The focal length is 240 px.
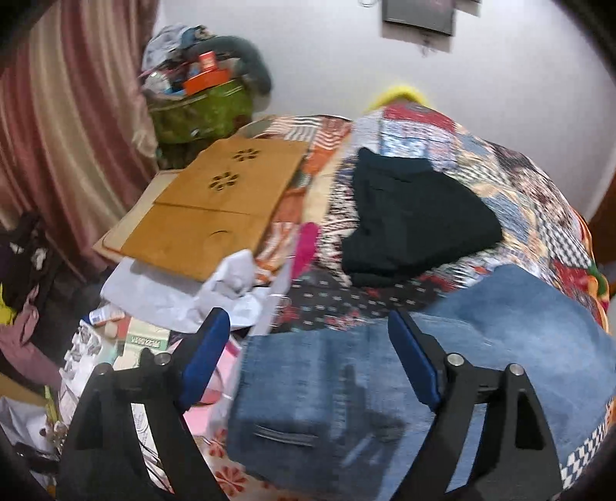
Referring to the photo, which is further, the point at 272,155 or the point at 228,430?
the point at 272,155

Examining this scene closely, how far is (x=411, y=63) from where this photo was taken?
948mm

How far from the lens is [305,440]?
139mm

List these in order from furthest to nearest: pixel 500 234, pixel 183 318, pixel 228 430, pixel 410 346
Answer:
pixel 183 318 > pixel 500 234 > pixel 228 430 > pixel 410 346

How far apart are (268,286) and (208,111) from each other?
3.730 feet

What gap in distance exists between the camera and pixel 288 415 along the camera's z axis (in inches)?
6.26

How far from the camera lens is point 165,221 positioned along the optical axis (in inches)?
18.09

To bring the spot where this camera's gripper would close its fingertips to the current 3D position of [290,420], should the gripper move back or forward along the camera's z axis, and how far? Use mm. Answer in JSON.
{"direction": "forward", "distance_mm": 25}

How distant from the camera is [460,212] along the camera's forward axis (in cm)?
32.4

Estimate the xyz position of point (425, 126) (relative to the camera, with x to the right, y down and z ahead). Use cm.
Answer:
(33.4, -35.0, 55.5)

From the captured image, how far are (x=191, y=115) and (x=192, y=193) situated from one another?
0.921 m

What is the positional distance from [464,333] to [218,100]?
1381 mm

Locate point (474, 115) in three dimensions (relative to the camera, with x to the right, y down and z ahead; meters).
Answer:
(1.043, -0.838, 1.043)

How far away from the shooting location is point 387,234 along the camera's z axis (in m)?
0.338

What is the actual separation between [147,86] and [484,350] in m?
1.812

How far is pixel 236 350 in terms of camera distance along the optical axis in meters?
0.320

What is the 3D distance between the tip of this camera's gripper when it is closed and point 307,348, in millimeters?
108

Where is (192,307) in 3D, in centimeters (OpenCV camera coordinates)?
(-23.0, 11.6, 41.7)

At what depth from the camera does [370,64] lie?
102.7 centimetres

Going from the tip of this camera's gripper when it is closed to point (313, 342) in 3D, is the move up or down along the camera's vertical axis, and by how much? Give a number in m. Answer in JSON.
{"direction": "down", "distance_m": 0.058}

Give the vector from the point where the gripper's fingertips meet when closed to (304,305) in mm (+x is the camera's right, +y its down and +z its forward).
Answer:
(-5, 35, 158)

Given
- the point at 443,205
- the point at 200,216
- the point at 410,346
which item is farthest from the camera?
the point at 200,216

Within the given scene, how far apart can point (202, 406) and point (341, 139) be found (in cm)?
86.9

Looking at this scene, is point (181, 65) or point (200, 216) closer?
point (200, 216)

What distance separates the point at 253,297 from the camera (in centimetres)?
37.8

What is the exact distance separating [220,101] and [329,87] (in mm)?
659

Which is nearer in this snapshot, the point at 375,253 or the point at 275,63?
the point at 375,253
